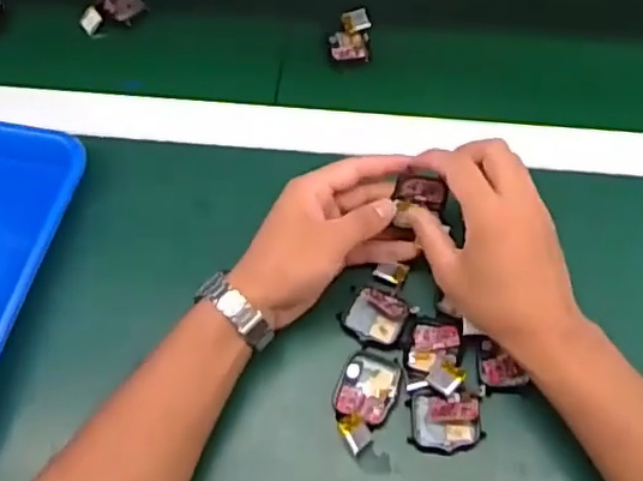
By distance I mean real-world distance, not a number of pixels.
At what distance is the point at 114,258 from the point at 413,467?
27.0 cm

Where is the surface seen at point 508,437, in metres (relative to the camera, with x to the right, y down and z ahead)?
(0.118, 0.124, 0.460)

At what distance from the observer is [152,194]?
57.6 centimetres

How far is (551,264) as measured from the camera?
429 millimetres

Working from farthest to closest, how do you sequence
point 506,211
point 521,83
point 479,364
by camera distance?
point 521,83 → point 479,364 → point 506,211

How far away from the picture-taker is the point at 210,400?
1.504 ft

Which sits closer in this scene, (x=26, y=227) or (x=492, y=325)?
(x=492, y=325)

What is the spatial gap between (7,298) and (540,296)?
1.141 ft

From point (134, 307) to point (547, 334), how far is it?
0.32m

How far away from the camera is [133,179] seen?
57.0 cm

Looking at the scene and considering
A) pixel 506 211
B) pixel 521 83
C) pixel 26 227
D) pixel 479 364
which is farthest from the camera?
pixel 521 83

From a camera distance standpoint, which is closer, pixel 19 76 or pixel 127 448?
pixel 127 448

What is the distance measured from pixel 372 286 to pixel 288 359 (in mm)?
76

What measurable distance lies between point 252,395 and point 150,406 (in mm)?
77

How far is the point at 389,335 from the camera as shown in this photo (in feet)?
1.63

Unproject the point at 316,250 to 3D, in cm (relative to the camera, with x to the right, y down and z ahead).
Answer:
(-0.3, 0.6, 46.2)

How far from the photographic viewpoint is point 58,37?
0.64 metres

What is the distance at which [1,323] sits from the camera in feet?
1.62

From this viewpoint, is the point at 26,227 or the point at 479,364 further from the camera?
the point at 26,227

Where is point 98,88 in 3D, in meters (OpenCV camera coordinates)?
(-0.192, -0.133, 0.639)

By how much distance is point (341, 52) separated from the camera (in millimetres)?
604

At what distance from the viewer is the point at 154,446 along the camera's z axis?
44.5 centimetres

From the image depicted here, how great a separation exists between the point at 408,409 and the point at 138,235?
0.814ft
